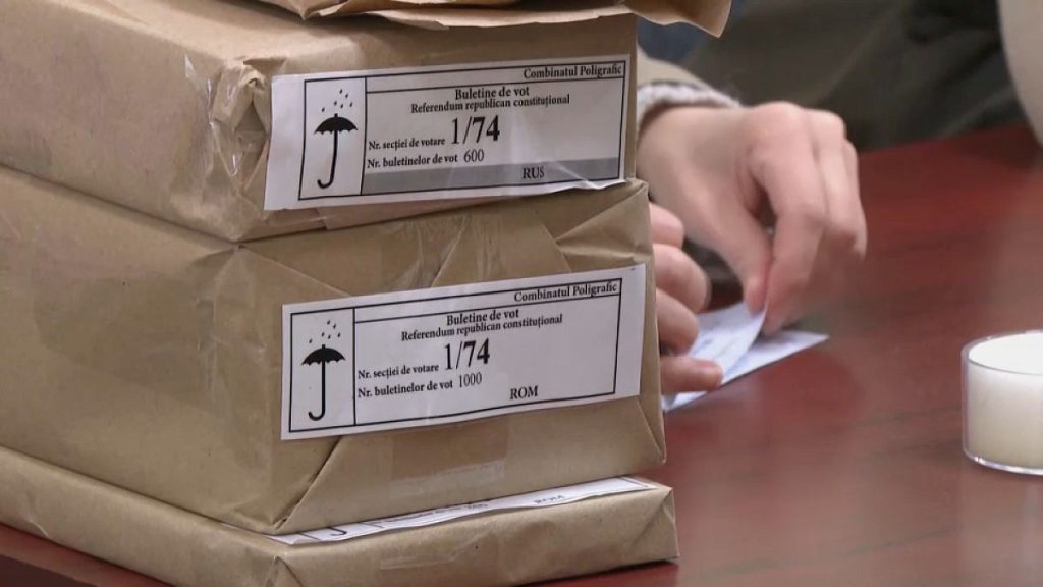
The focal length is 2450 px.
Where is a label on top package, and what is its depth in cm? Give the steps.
Position in the image: (446, 130)
Edges: (271, 147), (624, 118)
Size in pixels = √((624 − 271)² + (147 − 118)²) = 354 px
Real size ≈ 15.5 cm
Distance from the camera = focal length × real size ÷ size in pixels = 2450 × 15.5 ÷ 354 = 107.3 cm
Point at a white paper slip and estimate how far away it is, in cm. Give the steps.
Position in the image: (470, 509)
Edges: (269, 537), (648, 484)
Size in pixels = √((648 − 269)² + (537 − 484)²) = 383 px
Real size ≈ 17.1 cm
Distance from the camera = focal length × real size ÷ size in pixels = 2450 × 17.1 ÷ 383 = 109.4 cm
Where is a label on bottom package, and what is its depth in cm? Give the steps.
Position in the image: (460, 352)
Edges: (285, 377), (642, 327)
Size in pixels = √((642 − 285)² + (377 − 327)²) = 360 px
Real size ≈ 16.0 cm
Distance from the camera = focal length × real size ÷ size in pixels = 2450 × 16.0 ÷ 360 = 108.9 cm
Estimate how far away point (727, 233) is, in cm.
153.4
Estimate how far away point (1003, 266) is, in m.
1.548
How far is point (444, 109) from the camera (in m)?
1.068
